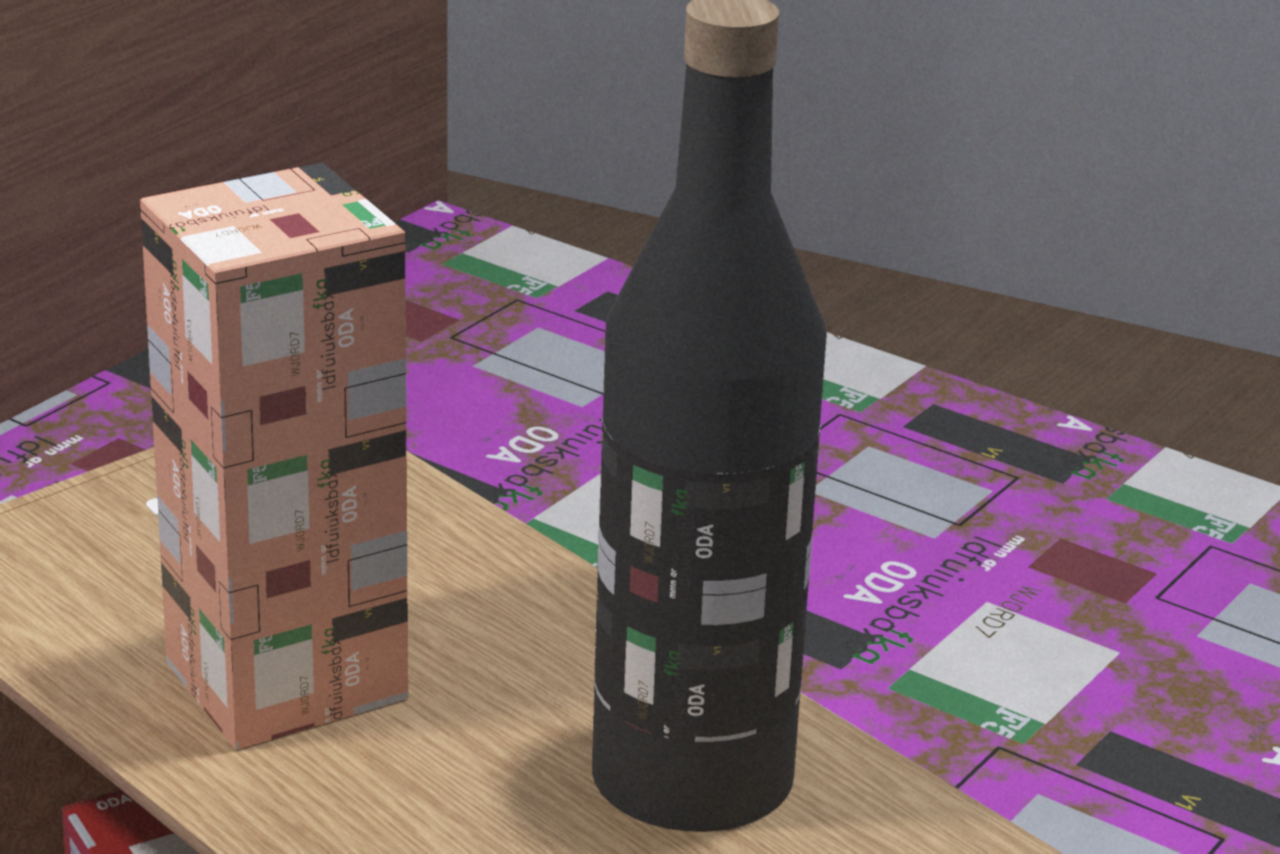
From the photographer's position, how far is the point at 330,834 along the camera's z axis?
102.2 centimetres

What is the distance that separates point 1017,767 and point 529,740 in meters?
0.553

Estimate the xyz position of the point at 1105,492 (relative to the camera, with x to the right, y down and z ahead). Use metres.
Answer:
(0.300, 0.042, 1.834)

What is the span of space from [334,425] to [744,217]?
0.181 meters

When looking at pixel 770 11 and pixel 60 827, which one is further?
pixel 60 827

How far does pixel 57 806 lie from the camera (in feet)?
4.253

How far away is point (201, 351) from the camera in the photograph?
0.997 m

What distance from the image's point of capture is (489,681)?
1.111 metres

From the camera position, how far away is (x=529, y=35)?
4.204 metres

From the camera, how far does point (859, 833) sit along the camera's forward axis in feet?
3.390

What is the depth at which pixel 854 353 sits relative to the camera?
78.45 inches

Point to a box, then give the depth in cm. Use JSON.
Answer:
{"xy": [280, 448], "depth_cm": 101.4}

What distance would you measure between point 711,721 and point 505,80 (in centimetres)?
331.5

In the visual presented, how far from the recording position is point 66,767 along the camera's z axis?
4.235 ft

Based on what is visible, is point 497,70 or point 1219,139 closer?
point 1219,139

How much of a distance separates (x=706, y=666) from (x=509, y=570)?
0.204m

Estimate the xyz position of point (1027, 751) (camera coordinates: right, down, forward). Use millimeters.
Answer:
(215, 180, 1579)

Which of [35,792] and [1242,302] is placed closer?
[35,792]
